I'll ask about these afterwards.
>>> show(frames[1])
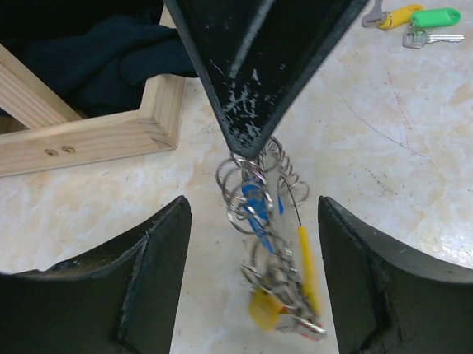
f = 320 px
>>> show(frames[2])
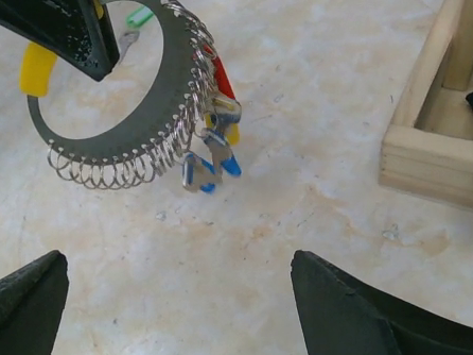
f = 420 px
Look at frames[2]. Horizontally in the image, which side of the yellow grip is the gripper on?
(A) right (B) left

(A) right

